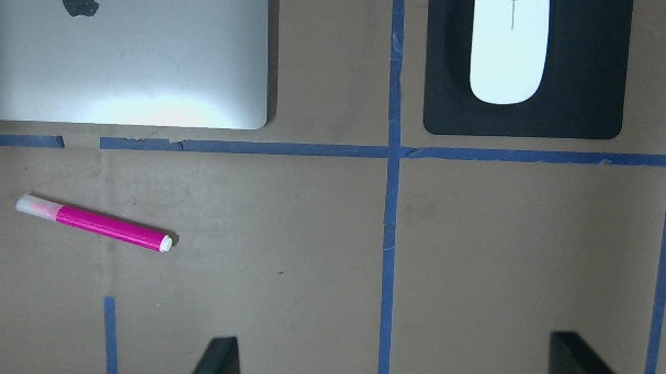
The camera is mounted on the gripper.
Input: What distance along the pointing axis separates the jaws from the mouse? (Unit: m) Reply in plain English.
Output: 0.247 m.
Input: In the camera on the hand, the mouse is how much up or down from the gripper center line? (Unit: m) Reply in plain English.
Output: 0.161 m up.
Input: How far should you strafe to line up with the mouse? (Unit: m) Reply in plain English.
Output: I'd say 0.110 m to the right.
